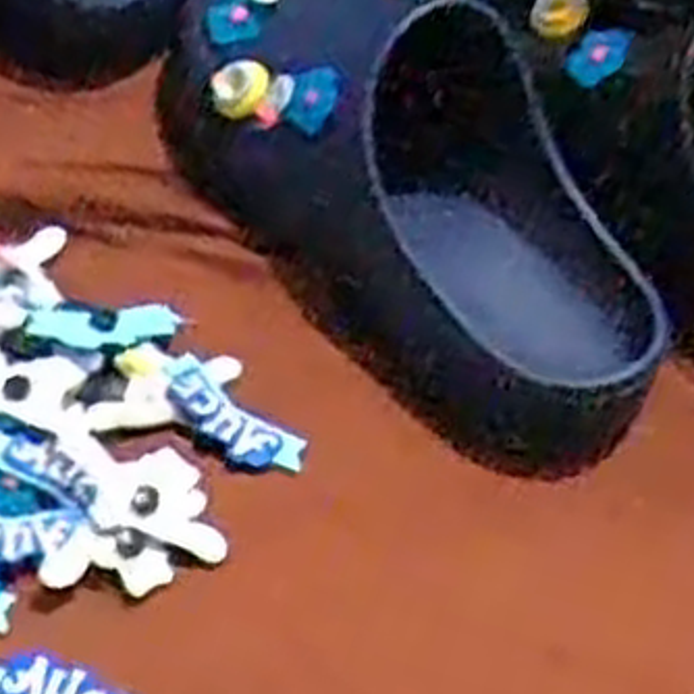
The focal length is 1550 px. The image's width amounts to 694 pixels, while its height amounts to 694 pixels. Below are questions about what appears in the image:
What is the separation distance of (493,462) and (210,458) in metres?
0.106

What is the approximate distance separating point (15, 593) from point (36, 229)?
17.4 cm

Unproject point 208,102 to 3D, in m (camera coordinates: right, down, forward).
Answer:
(-0.057, -0.100, 0.634)

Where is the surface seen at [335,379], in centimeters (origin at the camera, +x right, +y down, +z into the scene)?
(-0.4, 1.2, 59.2)

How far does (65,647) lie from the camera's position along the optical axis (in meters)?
0.510

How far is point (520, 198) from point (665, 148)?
0.058 meters

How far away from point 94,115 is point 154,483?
20.1 cm

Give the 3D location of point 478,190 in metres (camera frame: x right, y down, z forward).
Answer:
(0.052, -0.062, 0.615)

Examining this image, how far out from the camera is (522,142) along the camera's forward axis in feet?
1.993

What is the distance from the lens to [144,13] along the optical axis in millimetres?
661

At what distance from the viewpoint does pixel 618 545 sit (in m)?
0.555

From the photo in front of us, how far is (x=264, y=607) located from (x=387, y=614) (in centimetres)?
4.3

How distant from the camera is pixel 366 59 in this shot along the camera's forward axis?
24.42 inches

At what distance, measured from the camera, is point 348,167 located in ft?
1.926

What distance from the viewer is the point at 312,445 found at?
57.2 centimetres

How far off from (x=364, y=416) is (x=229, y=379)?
5.3 centimetres

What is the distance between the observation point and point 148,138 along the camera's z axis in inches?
25.97

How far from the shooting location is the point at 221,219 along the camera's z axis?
0.638 m
